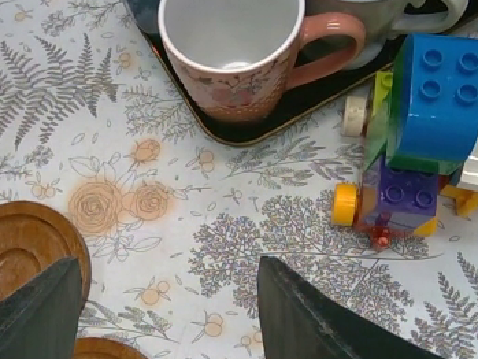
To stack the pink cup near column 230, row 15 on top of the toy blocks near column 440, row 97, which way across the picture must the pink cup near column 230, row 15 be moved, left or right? right
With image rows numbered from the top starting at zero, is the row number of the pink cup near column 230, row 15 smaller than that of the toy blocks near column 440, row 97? yes
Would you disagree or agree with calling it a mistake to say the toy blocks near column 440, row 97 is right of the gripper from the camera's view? disagree
